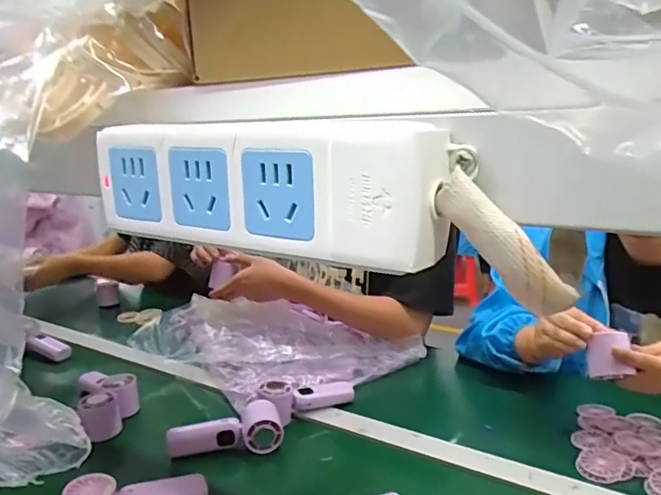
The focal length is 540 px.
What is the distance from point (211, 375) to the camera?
0.95 meters

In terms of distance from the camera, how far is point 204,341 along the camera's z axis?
1.01 m

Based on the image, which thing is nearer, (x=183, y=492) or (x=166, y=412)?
(x=183, y=492)

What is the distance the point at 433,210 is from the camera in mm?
183

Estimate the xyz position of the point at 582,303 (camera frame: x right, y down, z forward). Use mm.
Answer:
(427, 95, 910)

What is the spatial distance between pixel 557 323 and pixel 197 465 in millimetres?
535

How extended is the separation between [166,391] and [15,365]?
805 millimetres

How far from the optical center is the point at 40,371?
1.00 meters

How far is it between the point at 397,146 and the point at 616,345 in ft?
2.04

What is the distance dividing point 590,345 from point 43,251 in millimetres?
1662

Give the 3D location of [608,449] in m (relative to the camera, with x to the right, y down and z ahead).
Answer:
(0.366, 0.266, 0.706)

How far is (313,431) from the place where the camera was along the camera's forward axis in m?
0.83

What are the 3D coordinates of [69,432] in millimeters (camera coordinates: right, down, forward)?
(-164, 117, 338)

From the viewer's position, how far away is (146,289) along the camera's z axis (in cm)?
152.1

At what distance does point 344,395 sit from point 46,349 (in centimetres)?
58.8

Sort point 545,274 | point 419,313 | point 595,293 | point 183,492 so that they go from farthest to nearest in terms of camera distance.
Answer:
point 419,313, point 595,293, point 183,492, point 545,274

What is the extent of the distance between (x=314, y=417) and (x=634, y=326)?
54.8 cm

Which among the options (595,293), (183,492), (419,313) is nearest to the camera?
(183,492)

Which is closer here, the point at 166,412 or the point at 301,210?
the point at 301,210

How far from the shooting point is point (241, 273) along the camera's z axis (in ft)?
3.34

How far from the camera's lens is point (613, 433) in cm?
74.0

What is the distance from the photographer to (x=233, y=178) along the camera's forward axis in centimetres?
21.8

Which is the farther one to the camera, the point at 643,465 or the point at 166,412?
the point at 166,412
